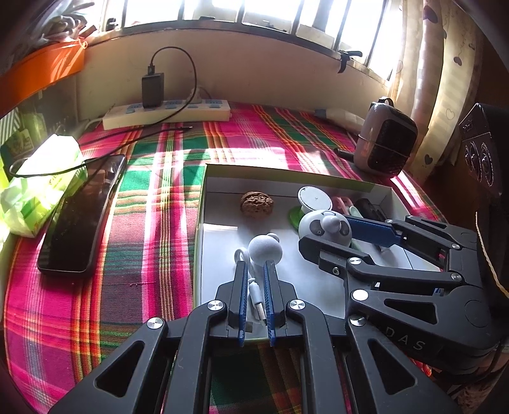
Distance, the charger @ (152, 90) to the small heater @ (385, 140) in cm? Answer in JSON.
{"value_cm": 41.5}
How wide is the walnut @ (257, 204), so I know how far to open the claw in cm? Answer in JSON.
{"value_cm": 2.9}
Checking: how far is the round panda toy @ (324, 228) from the walnut @ (257, 204) in cm? Answer in JSON.
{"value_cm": 6.0}
